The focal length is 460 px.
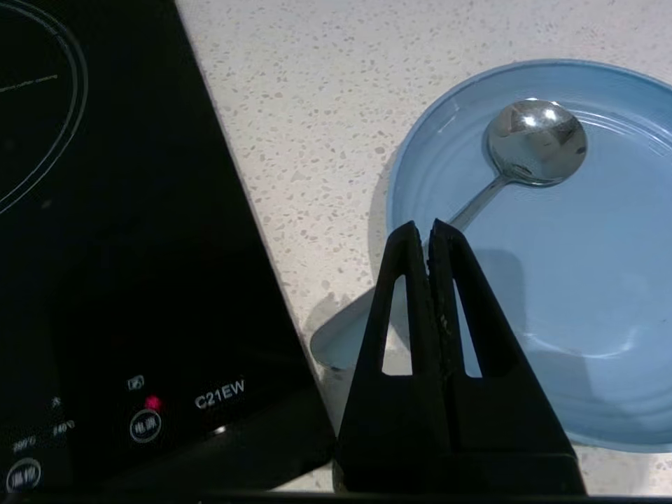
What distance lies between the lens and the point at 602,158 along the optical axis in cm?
21.3

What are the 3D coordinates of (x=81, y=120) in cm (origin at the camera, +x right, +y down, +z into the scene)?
(-12.2, -6.3, 23.4)

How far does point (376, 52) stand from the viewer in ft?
0.83

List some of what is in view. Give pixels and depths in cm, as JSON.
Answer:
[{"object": "black induction hob", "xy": [73, 246], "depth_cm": 20.5}, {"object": "silver spoon", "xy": [534, 150], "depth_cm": 21.1}, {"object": "plate", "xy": [667, 294], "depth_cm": 18.8}]

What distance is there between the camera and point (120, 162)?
0.22 metres

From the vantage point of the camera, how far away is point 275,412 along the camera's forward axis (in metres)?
0.17

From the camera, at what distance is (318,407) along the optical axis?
17.3 cm

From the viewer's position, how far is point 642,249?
19.7 cm

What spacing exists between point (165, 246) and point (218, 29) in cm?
13.5

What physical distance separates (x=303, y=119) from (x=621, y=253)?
0.17 meters

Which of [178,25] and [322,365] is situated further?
[178,25]

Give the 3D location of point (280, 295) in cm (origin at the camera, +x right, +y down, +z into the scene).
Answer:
(-2.2, 1.8, 19.4)

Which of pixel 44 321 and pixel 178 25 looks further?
pixel 178 25

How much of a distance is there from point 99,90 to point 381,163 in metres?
0.15

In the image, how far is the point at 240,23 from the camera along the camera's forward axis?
264 millimetres

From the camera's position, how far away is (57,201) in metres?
0.21

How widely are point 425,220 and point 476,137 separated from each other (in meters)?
0.05
